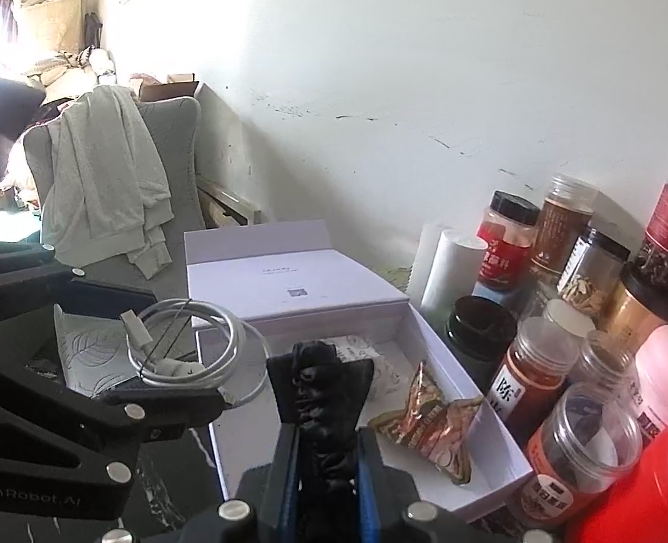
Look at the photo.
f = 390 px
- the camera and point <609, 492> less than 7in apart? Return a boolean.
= false
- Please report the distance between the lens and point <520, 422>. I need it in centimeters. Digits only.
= 29.7
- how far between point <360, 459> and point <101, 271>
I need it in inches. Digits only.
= 37.0
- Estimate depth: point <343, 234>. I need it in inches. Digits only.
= 29.8
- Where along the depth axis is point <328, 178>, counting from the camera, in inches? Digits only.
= 29.4
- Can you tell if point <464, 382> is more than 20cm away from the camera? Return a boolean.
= true
